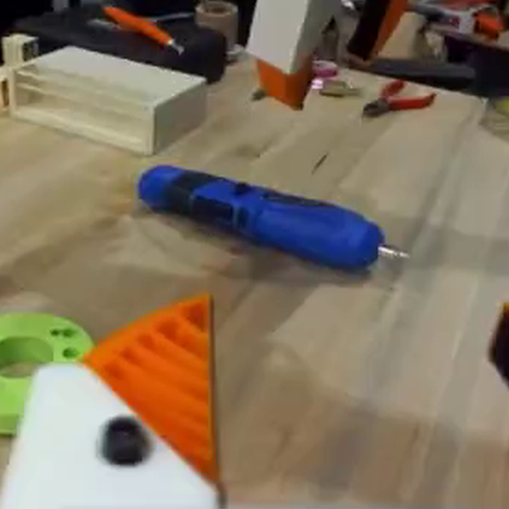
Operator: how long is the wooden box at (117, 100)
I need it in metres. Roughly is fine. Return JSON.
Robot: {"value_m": 0.21}
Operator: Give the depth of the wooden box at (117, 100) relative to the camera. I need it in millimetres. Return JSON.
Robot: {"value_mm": 677}
